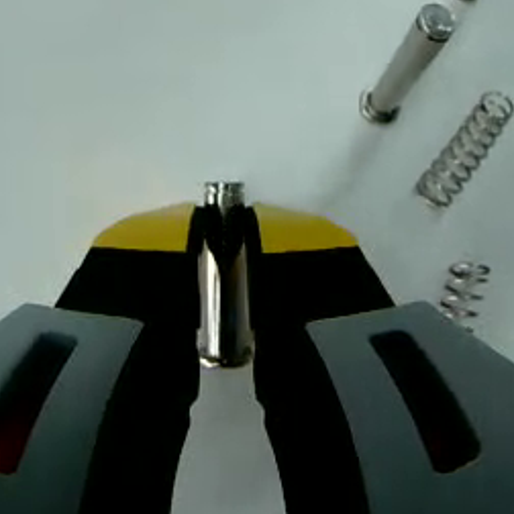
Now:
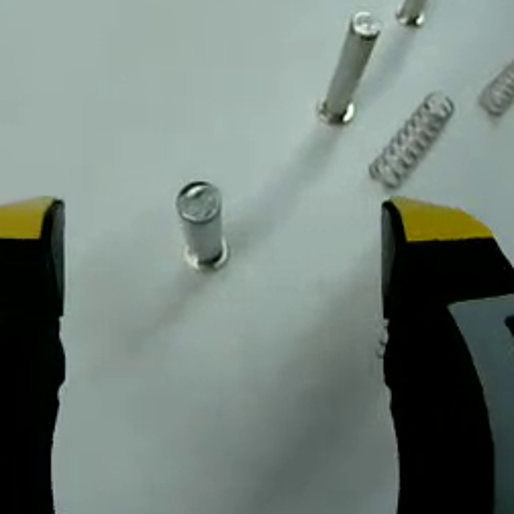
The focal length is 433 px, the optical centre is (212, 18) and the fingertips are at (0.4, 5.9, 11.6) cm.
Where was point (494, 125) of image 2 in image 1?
out of view
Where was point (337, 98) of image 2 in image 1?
[386, 95]
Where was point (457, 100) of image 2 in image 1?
out of view
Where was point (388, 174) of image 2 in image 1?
[438, 190]
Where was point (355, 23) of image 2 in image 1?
[423, 19]
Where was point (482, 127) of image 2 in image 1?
out of view
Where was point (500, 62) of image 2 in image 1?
out of view
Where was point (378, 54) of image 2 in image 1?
[442, 52]
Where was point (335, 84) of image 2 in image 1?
[387, 79]
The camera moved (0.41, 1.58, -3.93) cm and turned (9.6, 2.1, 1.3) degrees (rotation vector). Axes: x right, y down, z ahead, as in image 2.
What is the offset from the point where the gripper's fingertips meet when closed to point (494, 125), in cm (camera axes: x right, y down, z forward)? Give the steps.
In image 1: out of view, so can't triangulate
Estimated depth ≈ 17.8 cm
Right of the camera ≈ 14.0 cm
Down from the camera ≈ 5.3 cm
From the fingertips = (right, down, depth) - fingertips = (14.0, 5.3, 17.8) - (0.4, 5.9, 11.6) = (13.6, -0.6, 6.2) cm
Between the fingers? no
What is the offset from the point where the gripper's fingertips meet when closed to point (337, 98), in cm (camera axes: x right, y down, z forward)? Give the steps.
In image 1: (386, 95)
Lens distortion: significant, but it mostly cancels in the depth
Without the rotation = (386, 95) rotated by (-9.6, -2.1, -1.3) degrees = (378, 167)
Parallax in y = 167 - 98 = 69 px
Pixels from centre = 167 - 18 = 149 px
Depth = (focal length · move down - pixels from centre · move ahead) / parallax = (433 · 1.58 - 149 · (-3.93)) / 69 = (684.14 - (-585.57)) / 69 = 1269.71 / 69 = 18.4 cm
Right of the camera ≈ 5.5 cm
Down from the camera ≈ 3.6 cm
From the fingertips = (right, down, depth) - fingertips = (5.5, 3.6, 18.4) - (0.4, 5.9, 11.6) = (5.1, -2.3, 6.8) cm
Between the fingers? no
